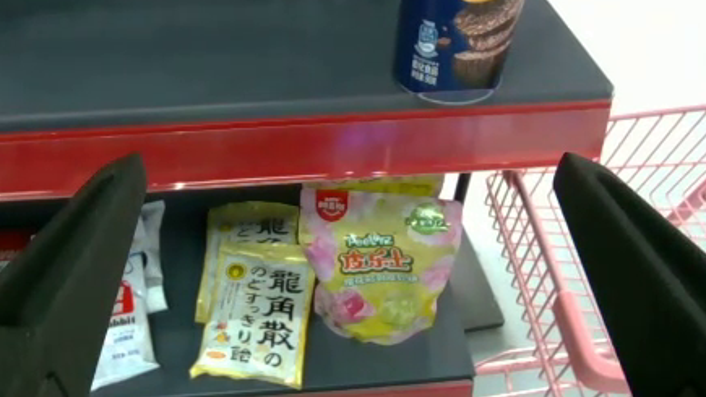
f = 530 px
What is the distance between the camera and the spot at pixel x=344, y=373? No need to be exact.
The depth is 64 centimeters.
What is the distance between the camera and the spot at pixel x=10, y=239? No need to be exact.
The depth is 70 centimeters.
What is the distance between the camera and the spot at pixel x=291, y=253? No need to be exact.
The depth is 71 centimeters.
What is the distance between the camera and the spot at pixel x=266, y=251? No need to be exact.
The depth is 71 centimeters.
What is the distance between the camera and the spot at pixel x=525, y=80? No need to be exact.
The depth is 32 centimeters.
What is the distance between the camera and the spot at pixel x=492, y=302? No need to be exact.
The depth is 119 centimeters.
